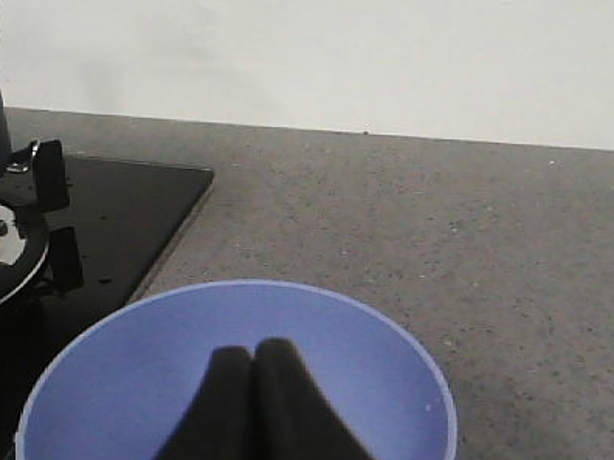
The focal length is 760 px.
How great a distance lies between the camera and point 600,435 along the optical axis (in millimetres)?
354

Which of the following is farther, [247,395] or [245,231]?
[245,231]

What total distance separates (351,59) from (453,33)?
8.2 cm

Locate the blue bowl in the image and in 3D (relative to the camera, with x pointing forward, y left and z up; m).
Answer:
[155,383], at (0.320, 0.064, -0.065)

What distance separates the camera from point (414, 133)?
63.9 centimetres

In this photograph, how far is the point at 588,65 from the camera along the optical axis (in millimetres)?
585

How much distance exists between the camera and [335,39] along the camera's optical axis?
609mm

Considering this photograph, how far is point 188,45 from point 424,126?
21.0 cm

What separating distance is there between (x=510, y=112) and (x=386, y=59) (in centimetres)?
10.7

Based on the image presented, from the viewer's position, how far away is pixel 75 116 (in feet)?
2.226

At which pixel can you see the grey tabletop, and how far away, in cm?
[531,240], 49.7 cm

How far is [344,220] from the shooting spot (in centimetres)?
51.9

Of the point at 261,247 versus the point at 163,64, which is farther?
the point at 163,64

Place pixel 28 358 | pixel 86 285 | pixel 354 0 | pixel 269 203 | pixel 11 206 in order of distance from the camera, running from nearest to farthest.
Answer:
pixel 28 358 < pixel 86 285 < pixel 11 206 < pixel 269 203 < pixel 354 0

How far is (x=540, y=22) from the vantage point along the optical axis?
57.5cm

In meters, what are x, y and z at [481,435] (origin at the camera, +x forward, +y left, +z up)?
(0.352, -0.078, -0.092)

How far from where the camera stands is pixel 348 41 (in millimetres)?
608

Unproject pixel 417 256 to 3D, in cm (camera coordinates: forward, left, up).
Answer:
(48.1, -6.9, -1.6)

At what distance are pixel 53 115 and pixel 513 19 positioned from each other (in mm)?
406
